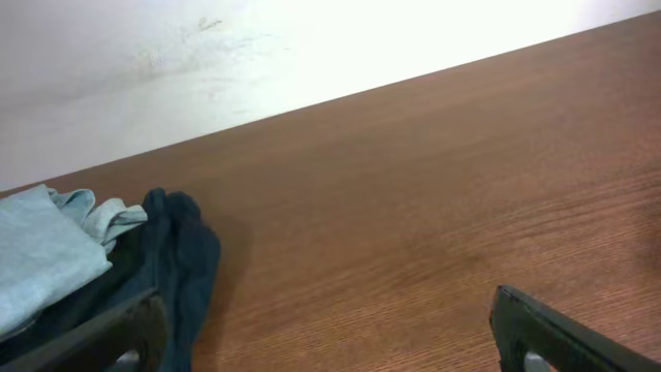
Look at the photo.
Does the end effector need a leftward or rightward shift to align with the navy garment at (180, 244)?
Aligning the TCP with the navy garment at (180, 244) requires a shift to the left.
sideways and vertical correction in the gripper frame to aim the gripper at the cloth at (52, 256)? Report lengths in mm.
In the tool frame, pointing the fingers straight at the cloth at (52, 256) calls for a shift of 213 millimeters left and 87 millimeters down.
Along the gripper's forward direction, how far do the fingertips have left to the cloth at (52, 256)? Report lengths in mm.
Along the tool axis, the cloth at (52, 256) sits beyond the tool tip by 133 millimeters.
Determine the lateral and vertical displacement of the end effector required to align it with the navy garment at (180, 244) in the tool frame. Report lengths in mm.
The sideways and vertical offset from the gripper's axis to the navy garment at (180, 244) is 147 millimeters left and 122 millimeters down.
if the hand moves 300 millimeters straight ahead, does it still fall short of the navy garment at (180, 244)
No
